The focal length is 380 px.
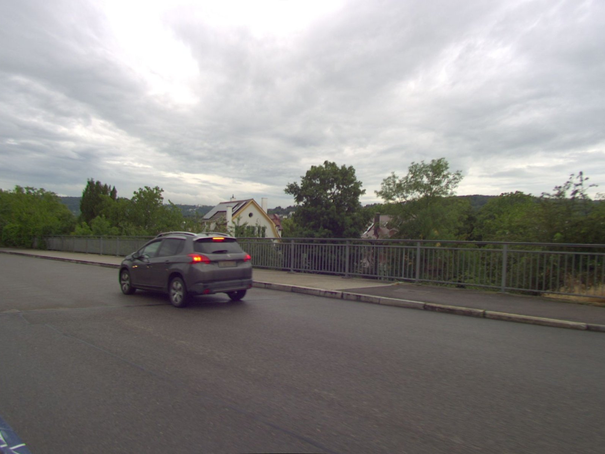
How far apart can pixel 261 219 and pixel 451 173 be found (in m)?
23.0

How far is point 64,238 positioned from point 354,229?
2379 centimetres

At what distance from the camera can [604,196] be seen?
11.5 m

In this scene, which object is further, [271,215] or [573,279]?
[271,215]

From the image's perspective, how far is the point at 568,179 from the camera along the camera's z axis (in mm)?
10561

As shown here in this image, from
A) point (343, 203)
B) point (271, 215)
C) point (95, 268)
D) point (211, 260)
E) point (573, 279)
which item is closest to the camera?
point (211, 260)

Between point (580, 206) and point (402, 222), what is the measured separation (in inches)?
1164

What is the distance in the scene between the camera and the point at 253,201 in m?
47.4

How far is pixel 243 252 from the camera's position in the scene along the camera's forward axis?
23.4ft

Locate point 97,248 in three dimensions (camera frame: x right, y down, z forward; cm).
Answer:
(-1313, 135, 2367)

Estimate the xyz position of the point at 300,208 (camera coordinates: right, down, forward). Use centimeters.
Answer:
(-23, -162, 3387)

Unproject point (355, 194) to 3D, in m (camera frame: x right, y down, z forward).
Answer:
(4.63, -2.75, 33.34)

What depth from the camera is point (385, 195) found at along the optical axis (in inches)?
1463

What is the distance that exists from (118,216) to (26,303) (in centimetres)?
3189

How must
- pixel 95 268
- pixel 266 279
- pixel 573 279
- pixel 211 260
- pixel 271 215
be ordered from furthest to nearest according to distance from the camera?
pixel 271 215 > pixel 95 268 > pixel 573 279 > pixel 266 279 > pixel 211 260

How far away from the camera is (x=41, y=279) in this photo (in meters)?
12.2

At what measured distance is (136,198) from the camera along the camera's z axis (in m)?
34.8

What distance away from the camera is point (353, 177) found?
35.3m

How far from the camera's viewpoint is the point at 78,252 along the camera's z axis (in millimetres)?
25877

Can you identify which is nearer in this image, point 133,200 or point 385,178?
point 133,200

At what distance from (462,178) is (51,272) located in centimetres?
3369

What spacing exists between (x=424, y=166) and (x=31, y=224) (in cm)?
3607

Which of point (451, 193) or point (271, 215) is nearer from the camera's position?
point (451, 193)
